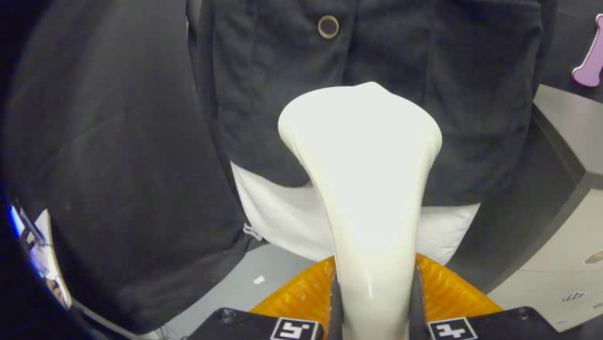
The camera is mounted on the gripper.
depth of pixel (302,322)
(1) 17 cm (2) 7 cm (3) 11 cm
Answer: 2
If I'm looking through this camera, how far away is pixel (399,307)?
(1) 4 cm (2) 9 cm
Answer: 2
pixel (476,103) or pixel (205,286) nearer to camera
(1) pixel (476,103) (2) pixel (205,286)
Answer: 1
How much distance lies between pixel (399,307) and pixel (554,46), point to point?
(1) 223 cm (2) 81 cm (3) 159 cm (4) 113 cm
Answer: 2
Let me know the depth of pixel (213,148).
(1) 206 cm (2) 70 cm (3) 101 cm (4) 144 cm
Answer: 3
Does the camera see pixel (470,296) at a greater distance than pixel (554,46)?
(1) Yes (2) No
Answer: 2
